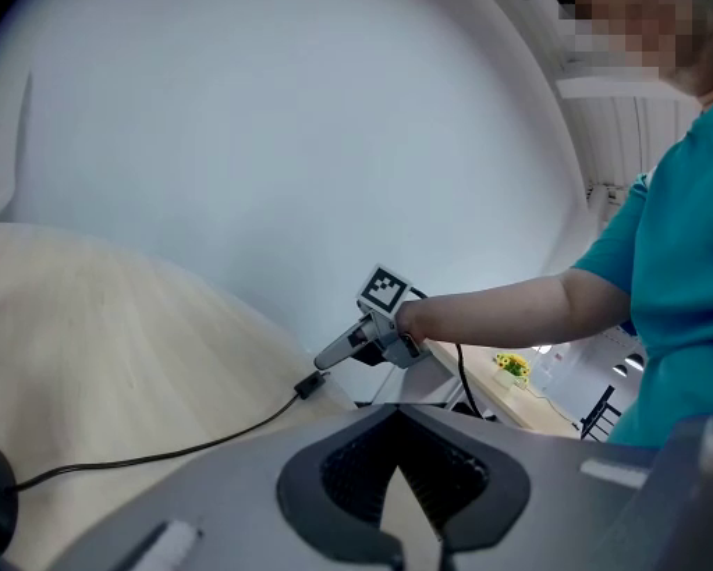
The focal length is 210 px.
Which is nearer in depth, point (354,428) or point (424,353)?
point (354,428)
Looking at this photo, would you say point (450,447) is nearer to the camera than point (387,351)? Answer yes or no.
yes
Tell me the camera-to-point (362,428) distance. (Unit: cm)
approximately 7 cm
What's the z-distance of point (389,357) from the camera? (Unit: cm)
approximately 32 cm
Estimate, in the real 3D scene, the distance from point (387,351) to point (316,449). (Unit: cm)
approximately 27 cm
